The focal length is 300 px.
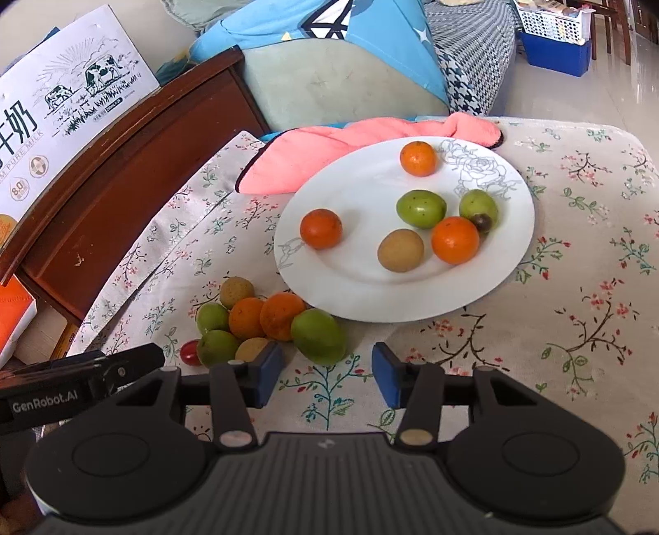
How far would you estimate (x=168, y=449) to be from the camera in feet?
0.159

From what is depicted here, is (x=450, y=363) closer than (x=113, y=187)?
Yes

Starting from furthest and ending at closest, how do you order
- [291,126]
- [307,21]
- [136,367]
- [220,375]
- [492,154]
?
[291,126], [307,21], [492,154], [136,367], [220,375]

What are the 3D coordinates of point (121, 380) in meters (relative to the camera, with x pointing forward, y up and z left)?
(0.135, -0.057, 0.111)

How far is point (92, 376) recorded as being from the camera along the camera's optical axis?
112 mm

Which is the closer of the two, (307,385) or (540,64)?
(307,385)

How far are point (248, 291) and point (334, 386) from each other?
100 millimetres

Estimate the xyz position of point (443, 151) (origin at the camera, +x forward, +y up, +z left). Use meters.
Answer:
(0.250, 0.115, -0.109)

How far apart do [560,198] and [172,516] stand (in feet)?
0.919

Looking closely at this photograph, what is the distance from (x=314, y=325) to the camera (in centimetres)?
17.1

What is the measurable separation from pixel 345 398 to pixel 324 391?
14 mm

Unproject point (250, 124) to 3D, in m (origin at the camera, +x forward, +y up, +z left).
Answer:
(0.476, 0.266, 0.130)

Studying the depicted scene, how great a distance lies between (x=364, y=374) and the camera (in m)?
0.166

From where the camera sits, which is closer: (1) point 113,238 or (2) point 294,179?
(2) point 294,179

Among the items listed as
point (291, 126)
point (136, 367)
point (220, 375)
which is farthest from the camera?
point (291, 126)

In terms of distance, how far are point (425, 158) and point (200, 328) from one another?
0.745ft

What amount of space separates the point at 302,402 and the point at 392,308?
7.6 cm

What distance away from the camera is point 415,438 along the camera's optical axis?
57mm

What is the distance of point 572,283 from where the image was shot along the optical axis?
0.145m

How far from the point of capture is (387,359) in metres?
0.107

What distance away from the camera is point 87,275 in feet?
1.035

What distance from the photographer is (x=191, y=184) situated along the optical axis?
390mm

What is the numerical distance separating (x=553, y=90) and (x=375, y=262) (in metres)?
1.421
